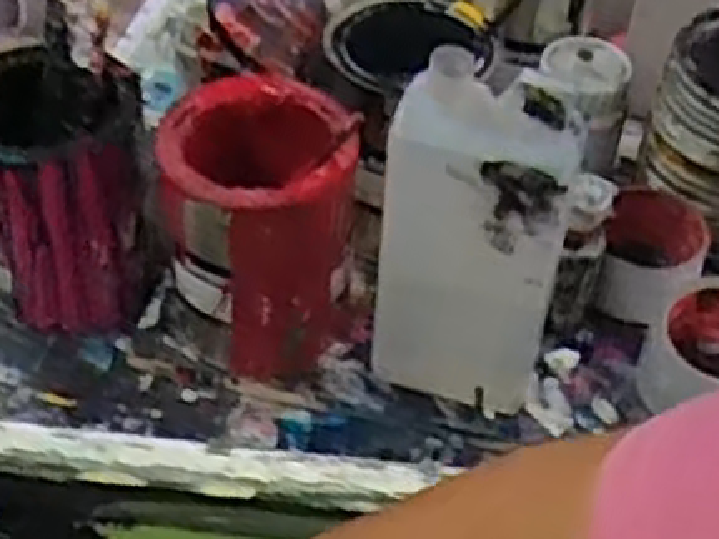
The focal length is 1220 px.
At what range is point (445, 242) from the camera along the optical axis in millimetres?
643

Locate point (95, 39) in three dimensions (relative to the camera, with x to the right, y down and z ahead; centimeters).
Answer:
(-15.6, -13.6, 74.2)

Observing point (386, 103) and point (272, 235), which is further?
point (386, 103)

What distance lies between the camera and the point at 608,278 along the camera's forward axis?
75.9 cm

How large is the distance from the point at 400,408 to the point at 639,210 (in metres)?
0.226

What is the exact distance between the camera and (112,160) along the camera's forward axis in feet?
2.387

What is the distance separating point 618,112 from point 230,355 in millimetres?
306

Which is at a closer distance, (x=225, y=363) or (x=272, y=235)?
(x=272, y=235)

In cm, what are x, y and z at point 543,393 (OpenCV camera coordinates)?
(11.5, 7.7, 75.4)

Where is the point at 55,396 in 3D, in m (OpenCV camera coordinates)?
(-0.185, 0.078, 0.753)

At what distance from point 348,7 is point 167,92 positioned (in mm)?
221

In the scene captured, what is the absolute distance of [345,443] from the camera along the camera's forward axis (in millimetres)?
750

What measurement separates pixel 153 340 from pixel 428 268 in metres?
0.210

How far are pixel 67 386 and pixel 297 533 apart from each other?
8.47 inches

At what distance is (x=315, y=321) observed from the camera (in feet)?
2.415

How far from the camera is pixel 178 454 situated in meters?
0.626

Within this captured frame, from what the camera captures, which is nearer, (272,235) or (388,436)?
(272,235)

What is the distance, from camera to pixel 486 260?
64.9 cm

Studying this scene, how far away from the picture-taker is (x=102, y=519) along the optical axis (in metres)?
0.642

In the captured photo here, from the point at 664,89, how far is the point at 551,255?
0.208 meters

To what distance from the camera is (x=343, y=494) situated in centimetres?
59.3
